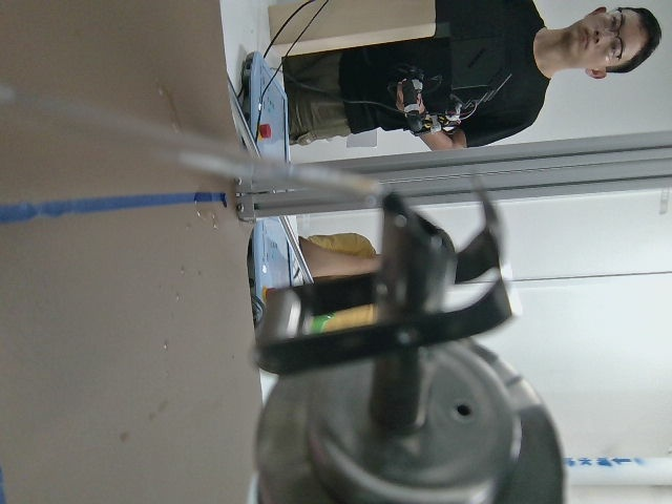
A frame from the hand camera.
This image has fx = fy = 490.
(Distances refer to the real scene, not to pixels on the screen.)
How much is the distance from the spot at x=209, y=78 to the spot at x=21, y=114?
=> 0.30 m
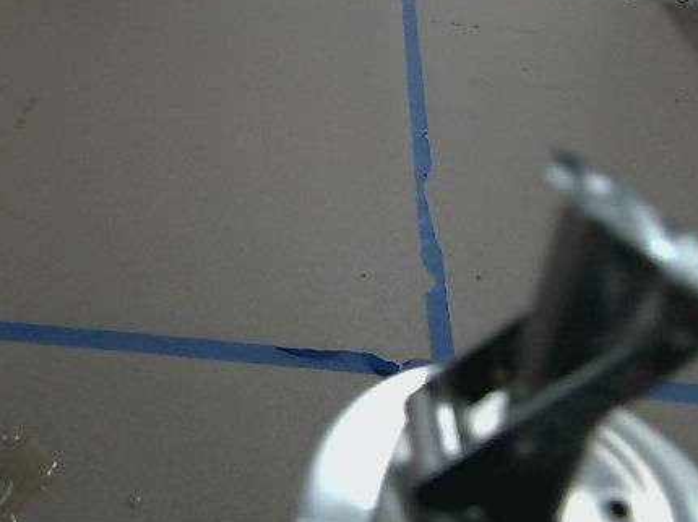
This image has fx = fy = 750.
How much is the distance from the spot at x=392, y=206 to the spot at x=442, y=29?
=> 0.21 m
